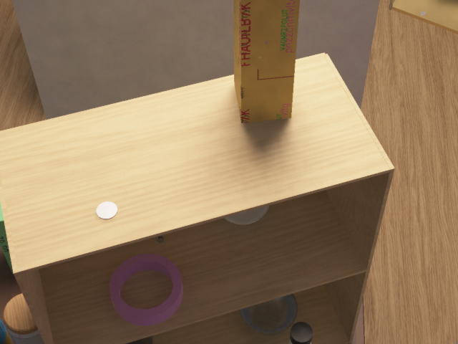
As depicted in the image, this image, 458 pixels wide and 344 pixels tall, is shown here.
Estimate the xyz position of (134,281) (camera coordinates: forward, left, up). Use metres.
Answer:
(1.101, 0.134, -0.154)

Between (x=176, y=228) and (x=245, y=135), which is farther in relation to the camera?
(x=245, y=135)

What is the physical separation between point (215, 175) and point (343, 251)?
0.291 meters

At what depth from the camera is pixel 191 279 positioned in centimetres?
110.1

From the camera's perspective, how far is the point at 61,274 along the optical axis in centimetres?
110.9

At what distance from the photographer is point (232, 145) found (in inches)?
37.59

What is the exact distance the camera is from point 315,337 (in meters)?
1.292

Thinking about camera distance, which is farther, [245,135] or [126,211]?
[245,135]

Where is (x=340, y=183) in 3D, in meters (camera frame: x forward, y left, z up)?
(0.918, -0.131, -0.014)

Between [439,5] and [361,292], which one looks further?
[439,5]

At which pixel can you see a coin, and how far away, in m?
(106,210), 0.895 m

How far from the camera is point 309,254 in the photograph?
112.4 centimetres

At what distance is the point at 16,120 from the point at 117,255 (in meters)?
1.529

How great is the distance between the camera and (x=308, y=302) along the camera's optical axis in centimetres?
133.4

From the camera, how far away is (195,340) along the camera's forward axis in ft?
4.239

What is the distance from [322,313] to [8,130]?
62.5 cm

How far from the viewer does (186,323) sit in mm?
1059

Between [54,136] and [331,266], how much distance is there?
16.89 inches
